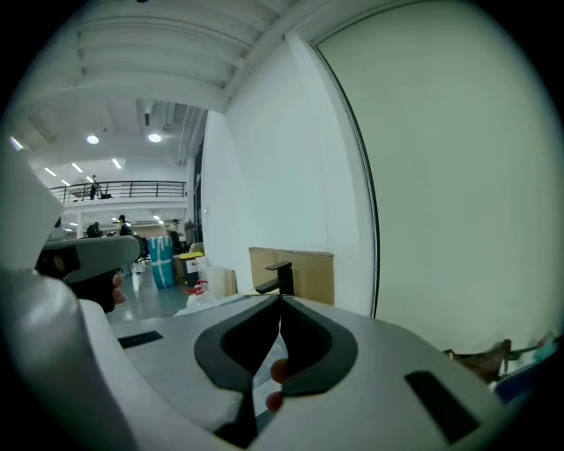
### Need depth of the faucet at pixel <286, 280> from the camera. Report lengths in cm. Roughly is fine.
48 centimetres

### I need to know: is point <293, 256> over 40 centimetres from the camera? (yes/no)
yes

### how far away is point <374, 131> from the camera in this shot
Report lengths in cm. Roughly is fine.
48 centimetres

